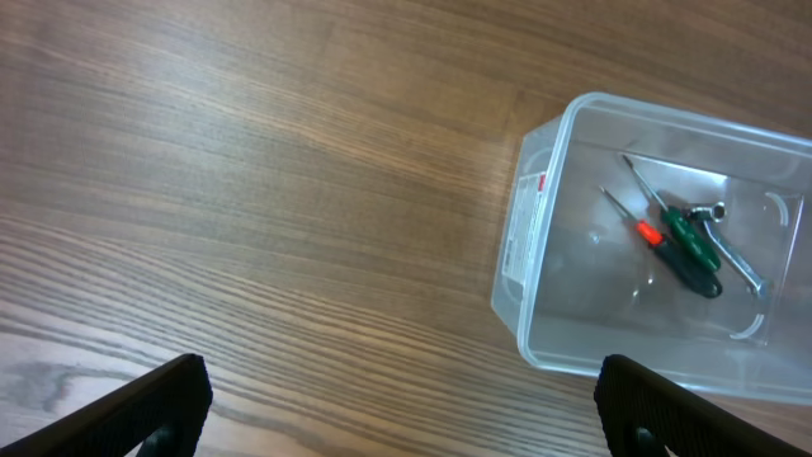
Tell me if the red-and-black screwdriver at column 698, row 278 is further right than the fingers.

yes

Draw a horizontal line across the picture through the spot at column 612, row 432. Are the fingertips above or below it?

above

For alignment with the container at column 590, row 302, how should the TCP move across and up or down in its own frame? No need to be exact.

right: 17 cm; down: 15 cm

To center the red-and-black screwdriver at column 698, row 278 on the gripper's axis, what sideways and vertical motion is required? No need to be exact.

right: 27 cm; down: 13 cm

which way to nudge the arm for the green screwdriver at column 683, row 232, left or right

right

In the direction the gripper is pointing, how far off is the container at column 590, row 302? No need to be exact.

24 cm

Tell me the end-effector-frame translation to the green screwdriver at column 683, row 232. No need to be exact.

right: 25 cm; down: 9 cm; forward: 26 cm

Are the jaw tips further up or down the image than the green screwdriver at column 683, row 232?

down

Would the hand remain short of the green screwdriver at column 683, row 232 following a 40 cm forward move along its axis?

no

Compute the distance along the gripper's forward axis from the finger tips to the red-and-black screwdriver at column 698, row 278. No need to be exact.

25 cm

